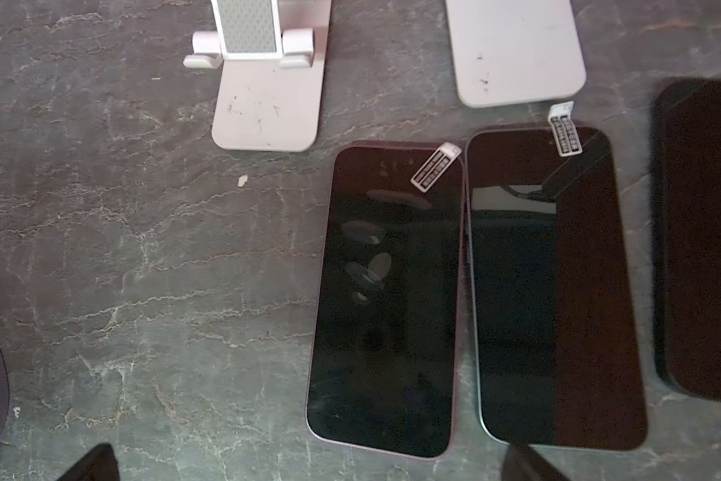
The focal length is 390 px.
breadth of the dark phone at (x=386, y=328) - 6.9 cm
